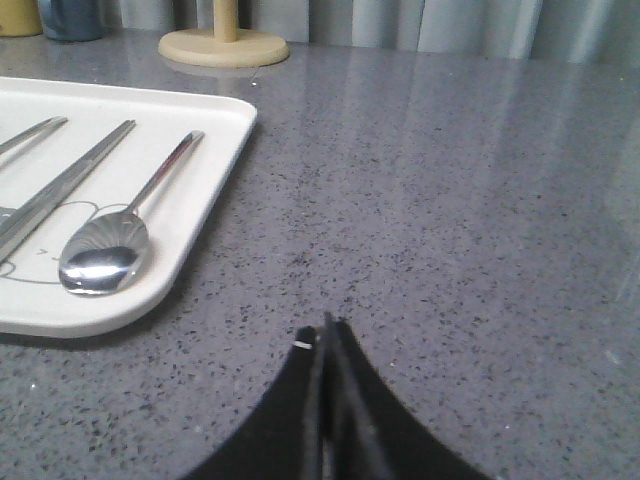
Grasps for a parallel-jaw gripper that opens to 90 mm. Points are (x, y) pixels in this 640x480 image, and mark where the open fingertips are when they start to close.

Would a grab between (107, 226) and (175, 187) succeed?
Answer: No

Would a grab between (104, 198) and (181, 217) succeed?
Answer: Yes

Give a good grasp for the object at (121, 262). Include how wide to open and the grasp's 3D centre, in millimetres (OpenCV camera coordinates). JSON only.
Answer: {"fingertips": [[130, 189], [178, 195]], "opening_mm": 29, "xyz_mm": [-94, -21, 286]}

